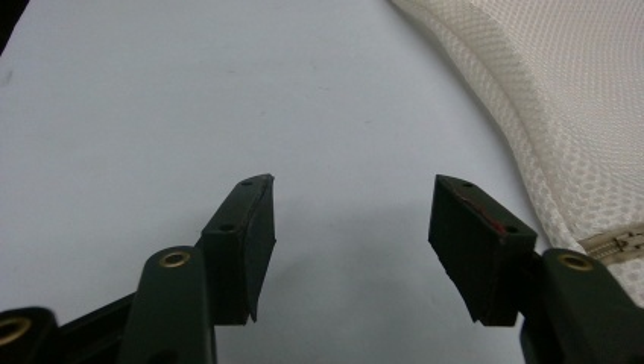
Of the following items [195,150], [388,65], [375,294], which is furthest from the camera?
[388,65]

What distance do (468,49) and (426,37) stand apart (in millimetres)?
42

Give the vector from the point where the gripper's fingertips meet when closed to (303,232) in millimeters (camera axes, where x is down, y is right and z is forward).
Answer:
(12, -17, 13)

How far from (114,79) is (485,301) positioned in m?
0.195

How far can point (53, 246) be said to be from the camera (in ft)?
0.389

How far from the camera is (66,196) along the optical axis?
13.1cm

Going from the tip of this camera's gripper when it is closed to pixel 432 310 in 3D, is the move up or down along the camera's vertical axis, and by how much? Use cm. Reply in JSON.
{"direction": "down", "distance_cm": 3.6}

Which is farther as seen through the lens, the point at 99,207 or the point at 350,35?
the point at 350,35

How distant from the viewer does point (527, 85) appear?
5.93 inches

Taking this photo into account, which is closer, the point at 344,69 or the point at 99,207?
the point at 99,207

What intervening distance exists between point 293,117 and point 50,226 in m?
0.109

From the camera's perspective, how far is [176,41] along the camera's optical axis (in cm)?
19.6

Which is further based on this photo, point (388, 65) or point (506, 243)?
point (388, 65)

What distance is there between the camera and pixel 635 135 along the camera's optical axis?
16.2 cm

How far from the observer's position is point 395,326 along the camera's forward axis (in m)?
0.109

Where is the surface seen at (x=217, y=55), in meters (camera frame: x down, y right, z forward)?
(-0.074, -0.060, 0.190)

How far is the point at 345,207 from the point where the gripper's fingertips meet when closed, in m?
0.021

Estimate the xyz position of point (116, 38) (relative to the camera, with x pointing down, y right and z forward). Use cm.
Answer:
(-8.6, -12.3, 19.5)

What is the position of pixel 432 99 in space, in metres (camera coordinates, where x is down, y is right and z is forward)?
(-0.045, 0.059, 0.178)

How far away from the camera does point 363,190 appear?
140mm

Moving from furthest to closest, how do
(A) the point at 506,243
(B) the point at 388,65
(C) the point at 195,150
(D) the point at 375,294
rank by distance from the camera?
(B) the point at 388,65 > (C) the point at 195,150 > (D) the point at 375,294 > (A) the point at 506,243

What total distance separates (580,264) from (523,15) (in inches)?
7.47

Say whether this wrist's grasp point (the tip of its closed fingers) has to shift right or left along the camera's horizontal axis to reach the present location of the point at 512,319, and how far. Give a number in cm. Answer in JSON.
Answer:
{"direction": "right", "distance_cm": 3.4}

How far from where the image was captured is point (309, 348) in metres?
0.103

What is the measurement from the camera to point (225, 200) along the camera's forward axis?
83 mm

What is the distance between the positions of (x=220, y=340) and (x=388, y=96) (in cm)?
13.9

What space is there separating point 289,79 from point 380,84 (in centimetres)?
5.0
